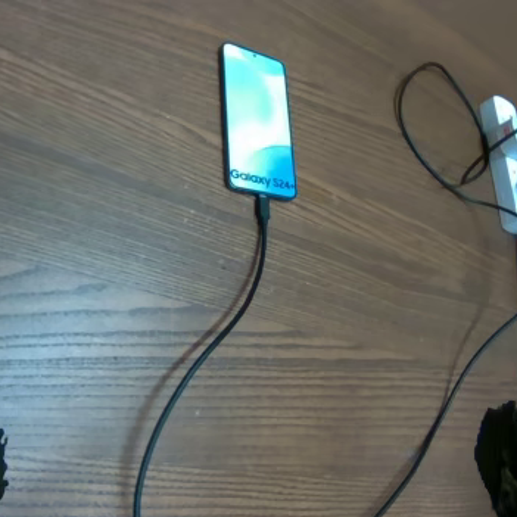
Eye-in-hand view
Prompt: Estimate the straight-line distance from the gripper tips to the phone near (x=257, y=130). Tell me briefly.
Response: Distance is 15.7 inches.

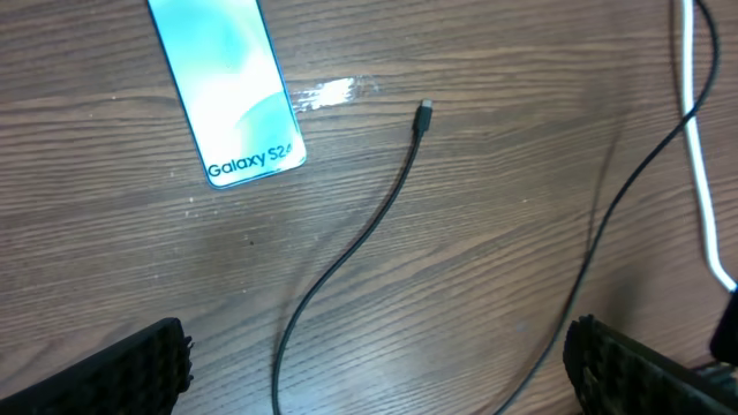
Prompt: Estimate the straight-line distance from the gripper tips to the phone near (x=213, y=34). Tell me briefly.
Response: Distance is 10.1 inches.

